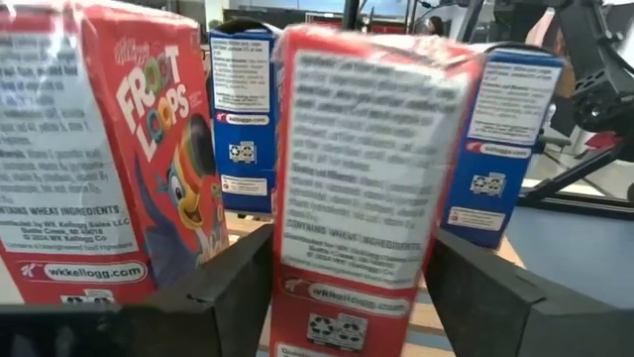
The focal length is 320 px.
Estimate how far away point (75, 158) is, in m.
0.070
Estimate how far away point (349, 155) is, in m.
0.071
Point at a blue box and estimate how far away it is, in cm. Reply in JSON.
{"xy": [520, 73], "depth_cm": 16.1}
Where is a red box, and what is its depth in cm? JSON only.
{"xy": [377, 90], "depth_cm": 6.5}
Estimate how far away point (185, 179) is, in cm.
10.9
